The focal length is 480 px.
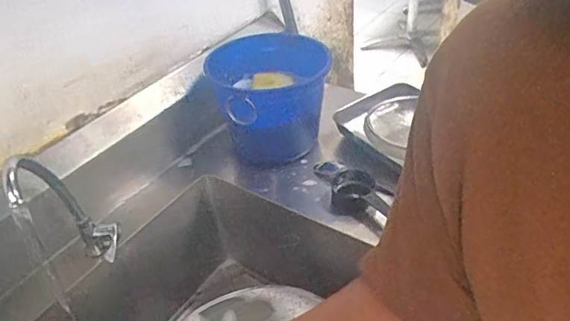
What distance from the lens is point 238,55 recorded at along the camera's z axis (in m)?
0.85

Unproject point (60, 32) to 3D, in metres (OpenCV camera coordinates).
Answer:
(-0.262, -0.149, 0.562)

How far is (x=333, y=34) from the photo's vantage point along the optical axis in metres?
1.16

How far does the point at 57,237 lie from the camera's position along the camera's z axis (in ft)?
2.51

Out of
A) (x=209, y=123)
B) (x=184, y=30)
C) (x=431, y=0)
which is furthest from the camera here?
(x=431, y=0)

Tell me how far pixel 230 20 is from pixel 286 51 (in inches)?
4.67

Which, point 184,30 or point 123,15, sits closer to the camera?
point 123,15

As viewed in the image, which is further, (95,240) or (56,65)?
(95,240)

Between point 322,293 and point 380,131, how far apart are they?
30.7cm

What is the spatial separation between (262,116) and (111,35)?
255mm

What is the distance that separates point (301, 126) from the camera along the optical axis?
82.2cm

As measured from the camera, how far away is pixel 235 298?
784 millimetres

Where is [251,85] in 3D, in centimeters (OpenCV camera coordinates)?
(-6.3, -14.3, 91.8)

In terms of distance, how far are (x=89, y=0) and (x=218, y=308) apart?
0.50 metres

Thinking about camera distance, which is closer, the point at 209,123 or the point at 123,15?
the point at 123,15

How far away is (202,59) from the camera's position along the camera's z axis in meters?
0.86

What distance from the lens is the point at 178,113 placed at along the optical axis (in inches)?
32.89

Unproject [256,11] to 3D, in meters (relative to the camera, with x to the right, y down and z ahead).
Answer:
(-0.055, -0.287, 0.932)

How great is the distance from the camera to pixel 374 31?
101.55 inches

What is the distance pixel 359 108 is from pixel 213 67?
26.9cm

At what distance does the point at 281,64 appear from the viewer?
918mm

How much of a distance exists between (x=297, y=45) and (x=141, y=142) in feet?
1.14

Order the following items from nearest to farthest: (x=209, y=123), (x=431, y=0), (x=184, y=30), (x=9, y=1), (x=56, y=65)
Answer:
(x=9, y=1) < (x=56, y=65) < (x=184, y=30) < (x=209, y=123) < (x=431, y=0)
